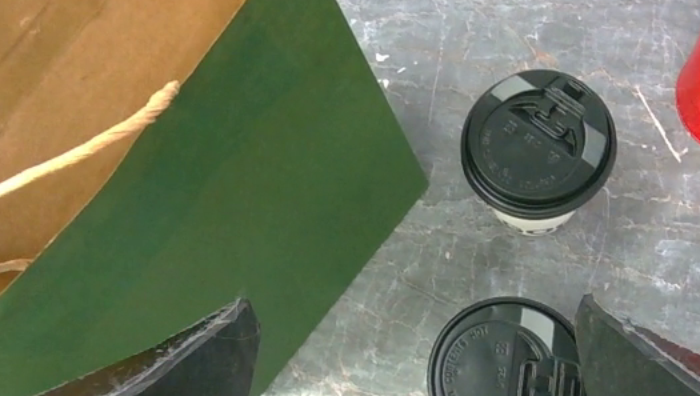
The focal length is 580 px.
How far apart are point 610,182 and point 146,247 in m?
0.328

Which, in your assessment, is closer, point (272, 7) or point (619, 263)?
point (272, 7)

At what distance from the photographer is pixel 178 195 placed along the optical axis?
0.241 meters

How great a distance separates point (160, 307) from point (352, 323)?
19.4 cm

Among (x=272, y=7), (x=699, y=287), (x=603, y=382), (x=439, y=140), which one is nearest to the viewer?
(x=603, y=382)

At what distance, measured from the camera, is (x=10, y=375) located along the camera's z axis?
8.87 inches

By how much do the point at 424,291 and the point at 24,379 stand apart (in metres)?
0.271

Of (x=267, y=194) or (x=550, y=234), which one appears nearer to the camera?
(x=267, y=194)

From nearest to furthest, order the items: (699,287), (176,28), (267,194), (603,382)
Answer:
(603,382)
(267,194)
(176,28)
(699,287)

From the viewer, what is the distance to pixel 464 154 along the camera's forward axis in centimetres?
34.0

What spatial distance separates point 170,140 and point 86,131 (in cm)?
12.8

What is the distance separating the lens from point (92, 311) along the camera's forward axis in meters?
0.241

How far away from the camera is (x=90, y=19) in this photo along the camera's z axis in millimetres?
296

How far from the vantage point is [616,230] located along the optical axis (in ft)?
1.327

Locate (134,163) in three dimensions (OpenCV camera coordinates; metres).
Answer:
(-0.074, -0.011, 0.212)

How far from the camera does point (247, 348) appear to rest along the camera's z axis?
5.59 inches

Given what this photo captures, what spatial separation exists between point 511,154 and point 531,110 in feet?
0.099

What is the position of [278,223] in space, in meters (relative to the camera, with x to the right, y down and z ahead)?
(-0.037, 0.014, 0.316)

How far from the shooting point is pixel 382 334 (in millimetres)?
433

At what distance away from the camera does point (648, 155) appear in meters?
0.414

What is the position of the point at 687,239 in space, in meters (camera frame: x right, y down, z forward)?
(0.243, 0.029, 0.387)

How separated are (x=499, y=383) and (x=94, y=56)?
262mm

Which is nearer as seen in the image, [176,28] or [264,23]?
[264,23]
